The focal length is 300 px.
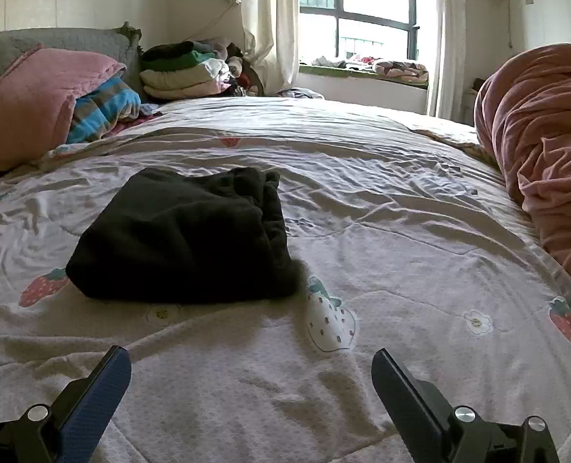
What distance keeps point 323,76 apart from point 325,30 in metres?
0.876

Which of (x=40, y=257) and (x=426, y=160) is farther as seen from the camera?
(x=426, y=160)

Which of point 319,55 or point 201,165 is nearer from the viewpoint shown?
point 201,165

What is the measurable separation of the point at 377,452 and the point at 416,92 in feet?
10.181

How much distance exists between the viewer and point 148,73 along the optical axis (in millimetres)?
1589

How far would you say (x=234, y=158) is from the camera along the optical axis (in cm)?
56.7

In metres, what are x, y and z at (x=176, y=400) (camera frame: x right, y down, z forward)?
(-0.066, 0.104, 0.154)

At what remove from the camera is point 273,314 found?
230mm

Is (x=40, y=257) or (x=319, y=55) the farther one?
(x=319, y=55)

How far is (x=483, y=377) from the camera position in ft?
0.557

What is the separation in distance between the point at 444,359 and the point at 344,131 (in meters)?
0.795

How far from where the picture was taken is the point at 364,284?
0.266 metres

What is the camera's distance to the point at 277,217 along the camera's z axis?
28.8cm

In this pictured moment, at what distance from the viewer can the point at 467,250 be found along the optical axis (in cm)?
33.0

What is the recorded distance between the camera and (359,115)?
1.251 metres

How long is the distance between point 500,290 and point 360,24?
3.628 m

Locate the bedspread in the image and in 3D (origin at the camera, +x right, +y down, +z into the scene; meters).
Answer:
(400,260), at (0.125, 0.028, 0.305)

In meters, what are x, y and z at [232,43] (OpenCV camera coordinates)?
(-0.404, -1.681, 2.230)
